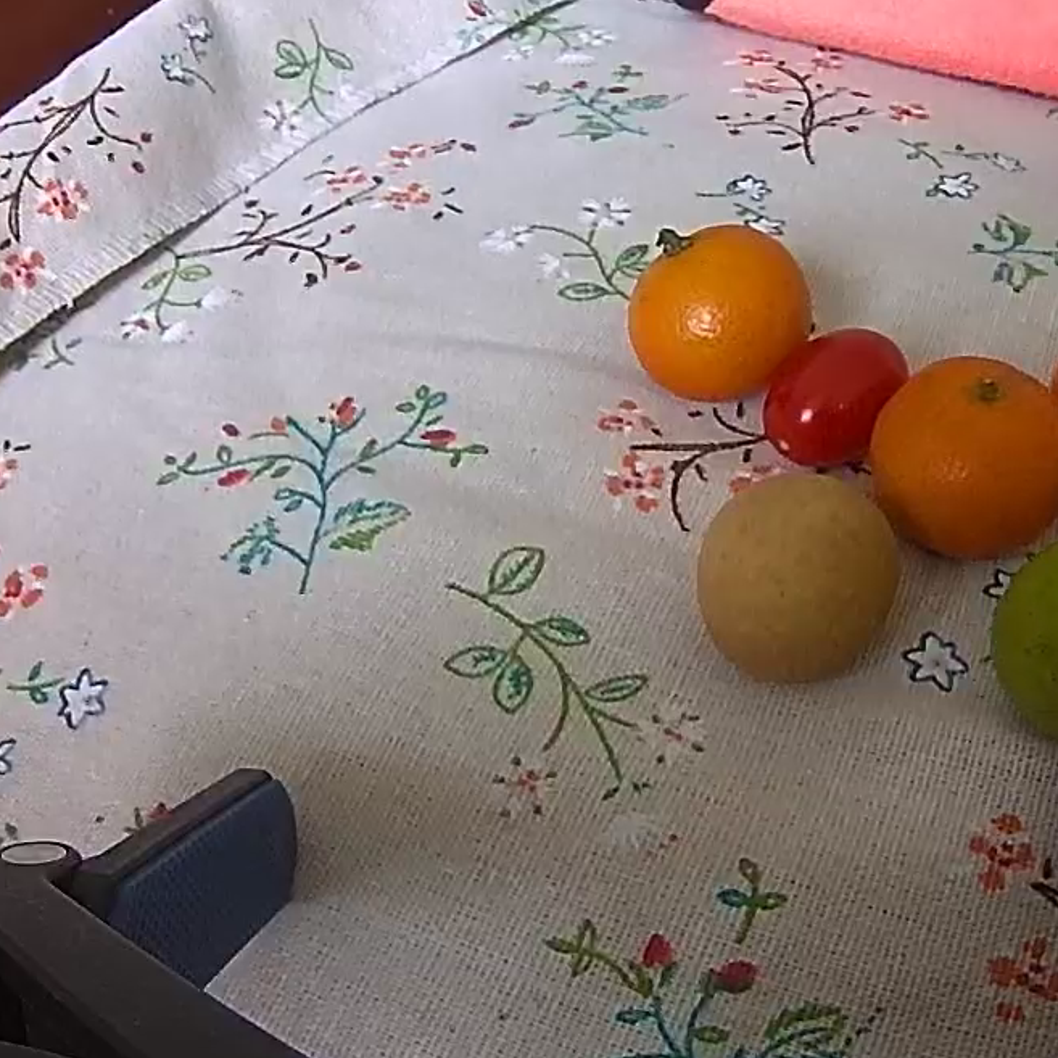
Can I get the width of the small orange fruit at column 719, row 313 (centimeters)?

3.0 cm

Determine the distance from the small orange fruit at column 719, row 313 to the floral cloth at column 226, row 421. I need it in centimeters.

9.3 cm

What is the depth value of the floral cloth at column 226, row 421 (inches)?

8.3 in

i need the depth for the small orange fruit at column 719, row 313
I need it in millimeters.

196 mm

